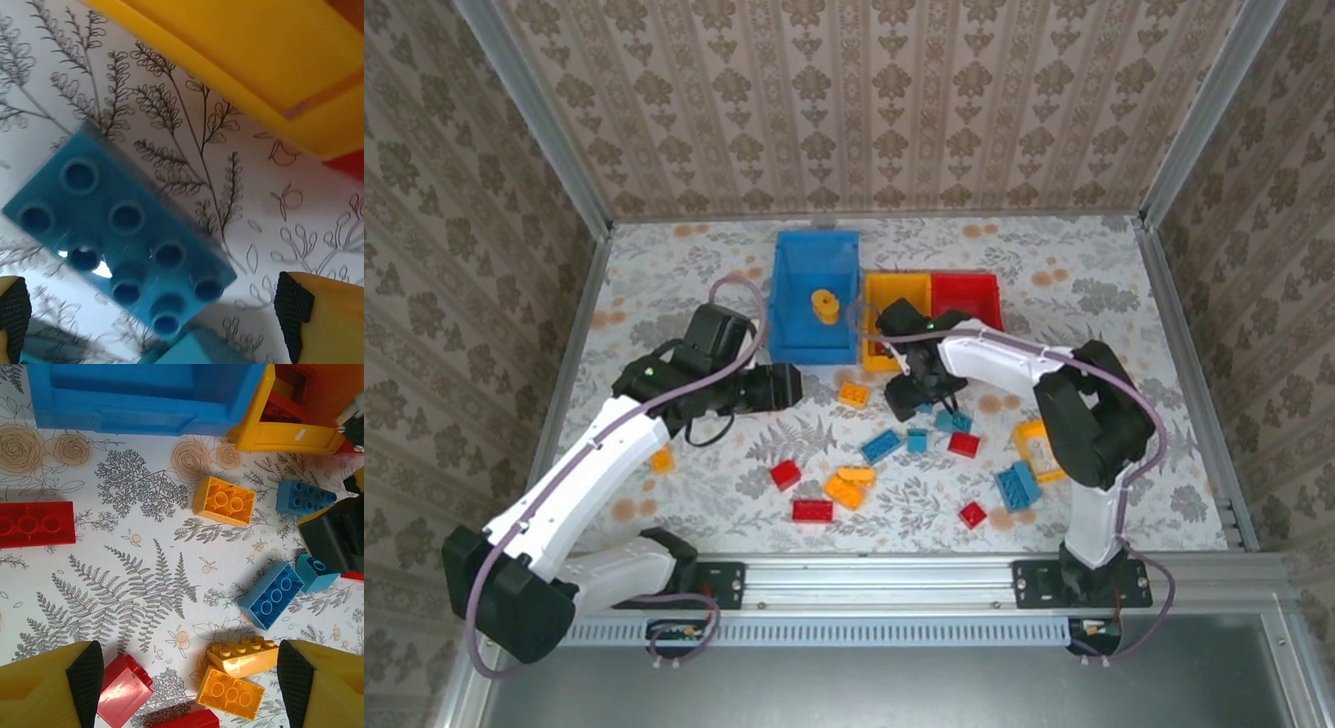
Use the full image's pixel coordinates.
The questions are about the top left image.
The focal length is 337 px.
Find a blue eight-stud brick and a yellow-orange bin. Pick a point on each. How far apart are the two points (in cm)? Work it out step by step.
Blue eight-stud brick: at (116, 245), depth: about 9.2 cm
Yellow-orange bin: at (258, 33), depth: about 6.1 cm
Offset across the image: about 5.4 cm
Depth offset = 9.2 - 6.1 = 3.1 cm
Total distance = sqrt(offset across the image^2 + depth offset^2) = sqrt(5.4^2 + 3.1^2) = 6.2 cm
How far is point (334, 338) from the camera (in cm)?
6.7
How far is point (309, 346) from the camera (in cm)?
7.7
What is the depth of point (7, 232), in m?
0.11
